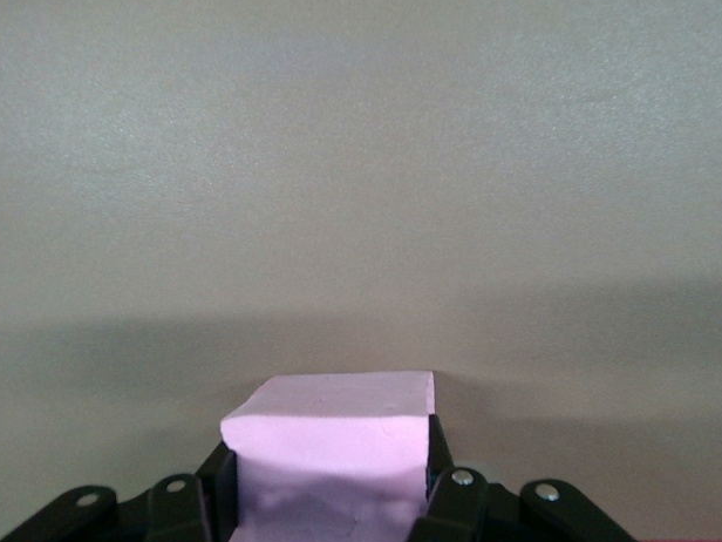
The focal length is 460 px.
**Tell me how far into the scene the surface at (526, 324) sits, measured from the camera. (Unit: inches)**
Around 6.9 in.

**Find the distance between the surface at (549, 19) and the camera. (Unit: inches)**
I'd say 6.5 in.

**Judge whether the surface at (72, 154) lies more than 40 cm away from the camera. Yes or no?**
no

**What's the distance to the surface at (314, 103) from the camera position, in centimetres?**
I'd estimate 17.7 cm.

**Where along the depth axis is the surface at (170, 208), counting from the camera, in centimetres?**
It's 18.8 cm away.

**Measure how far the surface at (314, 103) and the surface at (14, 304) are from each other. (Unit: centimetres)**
My estimate is 15.9 cm.

